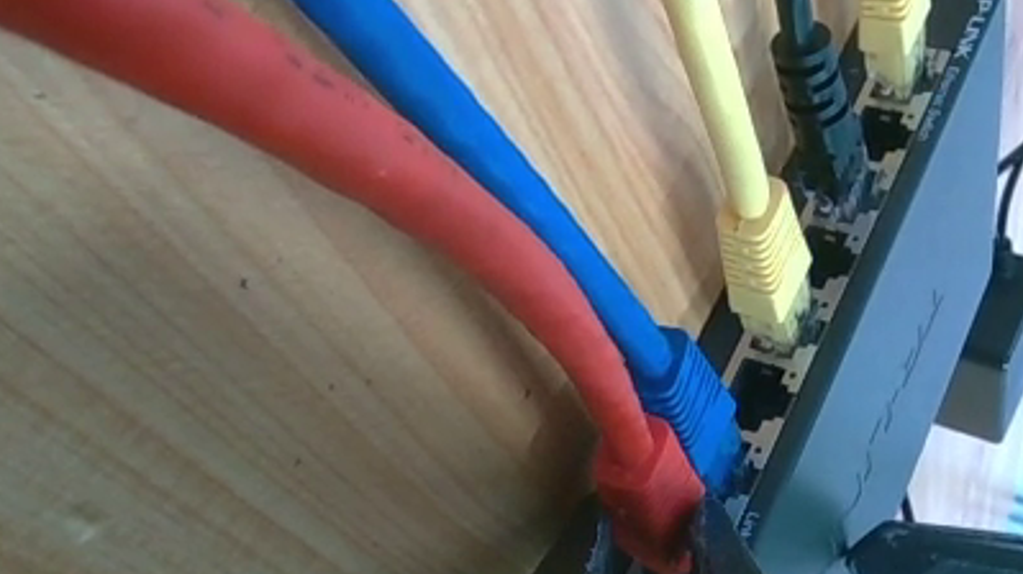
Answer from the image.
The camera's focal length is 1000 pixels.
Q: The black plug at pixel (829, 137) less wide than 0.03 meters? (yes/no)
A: Yes
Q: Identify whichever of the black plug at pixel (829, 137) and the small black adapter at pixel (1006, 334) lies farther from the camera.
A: The small black adapter
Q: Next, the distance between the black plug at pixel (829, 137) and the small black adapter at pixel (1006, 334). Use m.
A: Roughly 0.200 meters
